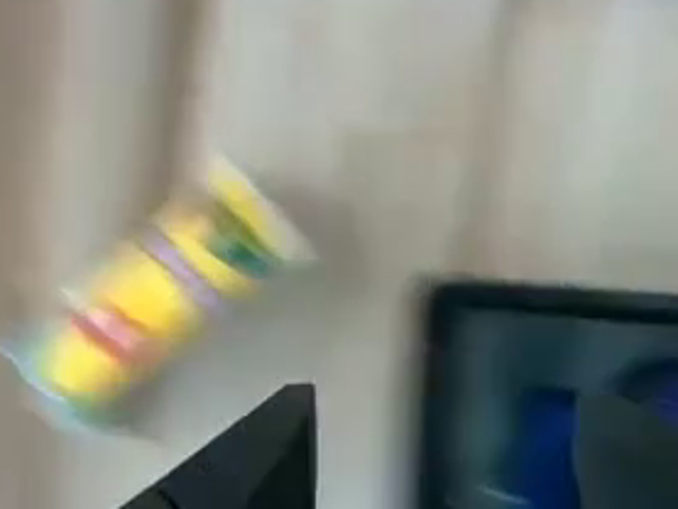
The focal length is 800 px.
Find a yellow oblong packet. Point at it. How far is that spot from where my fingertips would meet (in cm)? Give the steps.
Where the fingertips would meet: at (443, 435), depth ≈ 11.0 cm
Yellow oblong packet: at (221, 241), depth ≈ 23.8 cm
Ahead = object depth - fingertip depth = 23.8 - 11.0 = 12.8 cm
Right of the fingertips ≈ -5.4 cm
Down from the fingertips ≈ -3.6 cm
Distance = √(ahead² + right² + down²) = √(12.8² + (-5.4)² + (-3.6)²) = 14.4 cm
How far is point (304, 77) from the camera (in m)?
0.253
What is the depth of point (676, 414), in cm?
24.8
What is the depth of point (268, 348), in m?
0.267
